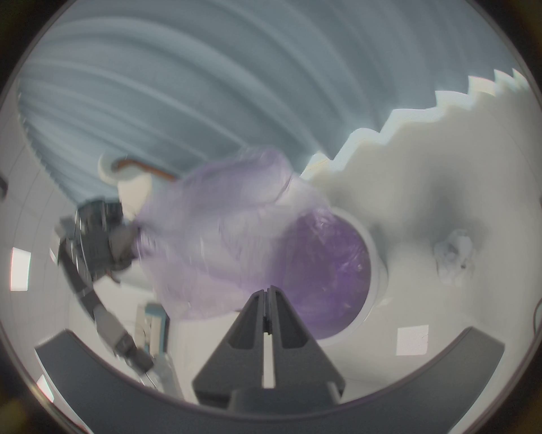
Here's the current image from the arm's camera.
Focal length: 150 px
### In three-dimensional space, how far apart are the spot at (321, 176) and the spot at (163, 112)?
71.4 centimeters

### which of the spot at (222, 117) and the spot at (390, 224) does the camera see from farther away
the spot at (222, 117)

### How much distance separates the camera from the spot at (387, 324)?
23.8 centimeters

